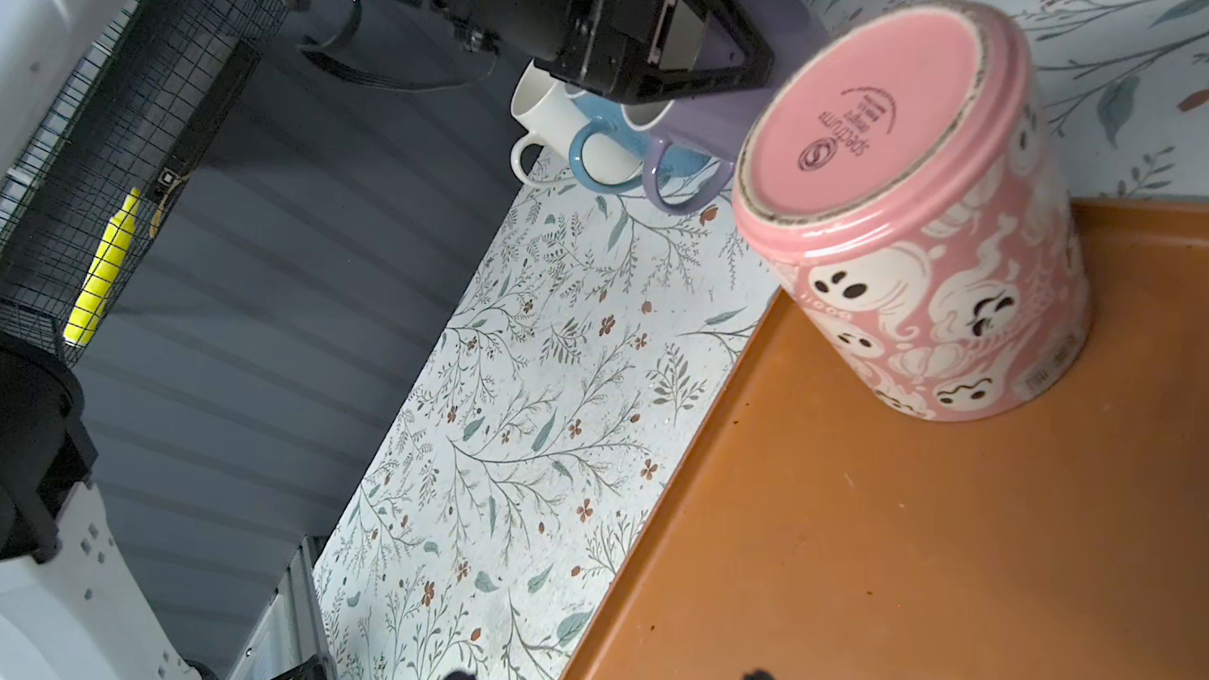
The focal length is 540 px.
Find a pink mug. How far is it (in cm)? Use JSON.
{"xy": [898, 195], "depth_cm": 14.0}
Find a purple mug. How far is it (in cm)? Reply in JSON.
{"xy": [709, 121], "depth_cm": 27.5}
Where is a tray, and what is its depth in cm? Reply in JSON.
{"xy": [1087, 597], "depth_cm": 17.2}
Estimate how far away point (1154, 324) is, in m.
0.187
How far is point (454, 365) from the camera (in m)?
0.582
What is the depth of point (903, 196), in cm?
13.9
